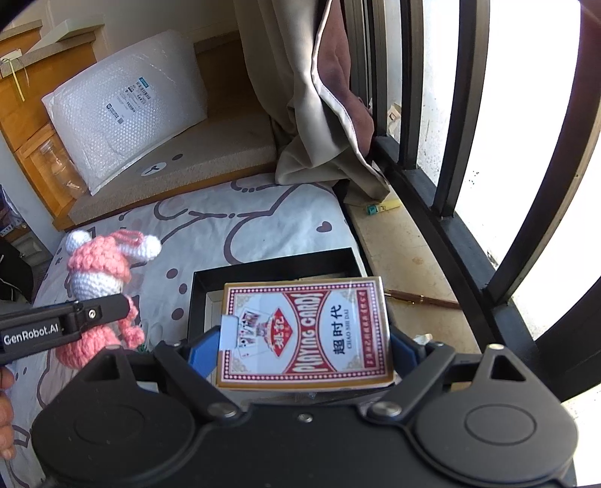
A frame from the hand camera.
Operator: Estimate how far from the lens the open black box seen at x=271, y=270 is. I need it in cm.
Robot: 34.3 cm
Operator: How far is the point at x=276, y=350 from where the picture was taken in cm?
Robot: 11.9 cm
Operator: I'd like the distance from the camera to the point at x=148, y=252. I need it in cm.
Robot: 17.5 cm
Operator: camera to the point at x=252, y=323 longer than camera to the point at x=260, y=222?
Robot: nope
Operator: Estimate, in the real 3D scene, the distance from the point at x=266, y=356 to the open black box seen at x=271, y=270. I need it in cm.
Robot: 22.9 cm
